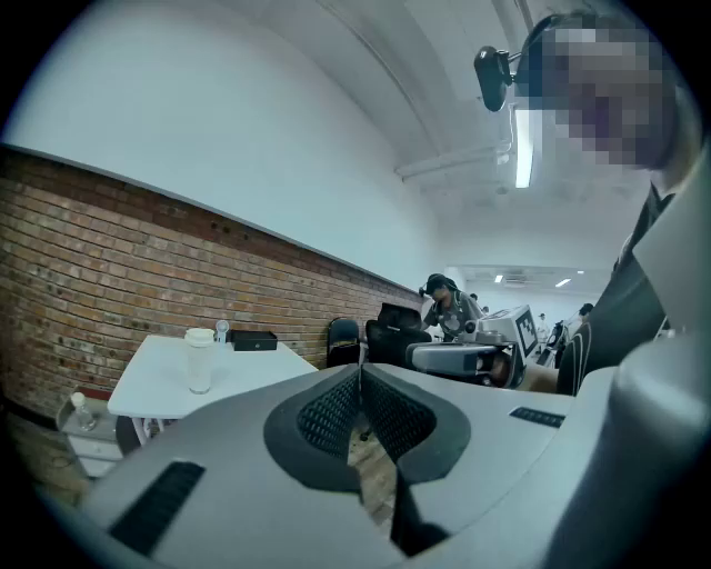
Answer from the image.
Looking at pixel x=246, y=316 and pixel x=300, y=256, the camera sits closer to pixel x=246, y=316.
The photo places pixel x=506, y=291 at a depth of 364.6 cm.
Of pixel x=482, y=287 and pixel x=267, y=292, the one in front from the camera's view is pixel x=267, y=292.
